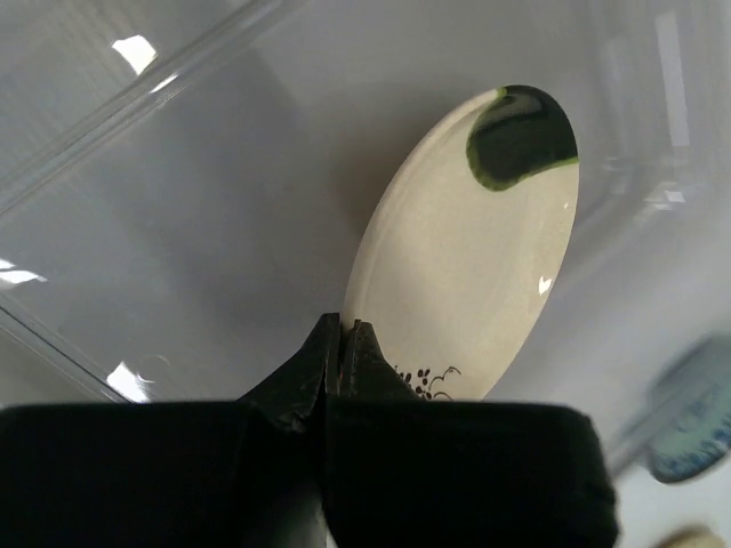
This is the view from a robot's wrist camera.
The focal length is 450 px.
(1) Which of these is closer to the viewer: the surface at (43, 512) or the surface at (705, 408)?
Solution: surface at (43, 512)
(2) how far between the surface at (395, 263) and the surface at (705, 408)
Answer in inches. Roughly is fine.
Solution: 16
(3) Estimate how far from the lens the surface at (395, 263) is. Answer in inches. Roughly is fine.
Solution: 7
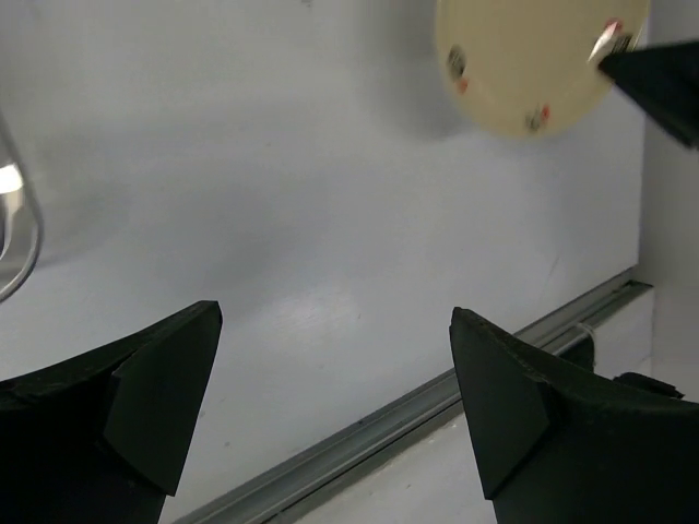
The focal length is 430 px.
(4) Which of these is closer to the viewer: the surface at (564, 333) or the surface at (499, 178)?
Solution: surface at (499, 178)
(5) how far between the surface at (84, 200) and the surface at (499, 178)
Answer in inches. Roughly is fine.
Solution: 16
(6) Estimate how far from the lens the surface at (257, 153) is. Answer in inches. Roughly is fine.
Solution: 13
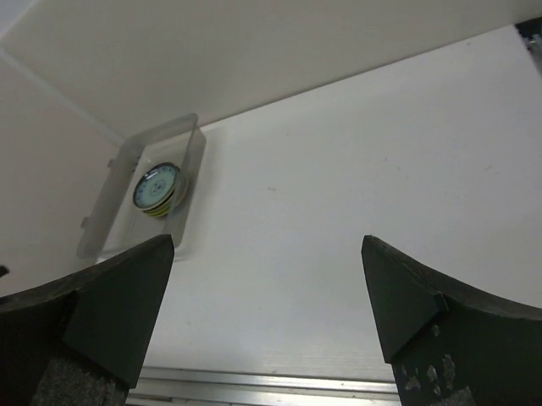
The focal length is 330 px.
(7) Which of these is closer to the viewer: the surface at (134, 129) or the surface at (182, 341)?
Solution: surface at (182, 341)
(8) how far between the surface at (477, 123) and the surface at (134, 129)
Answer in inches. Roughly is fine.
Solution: 40
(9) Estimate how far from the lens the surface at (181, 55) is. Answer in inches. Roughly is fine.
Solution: 34
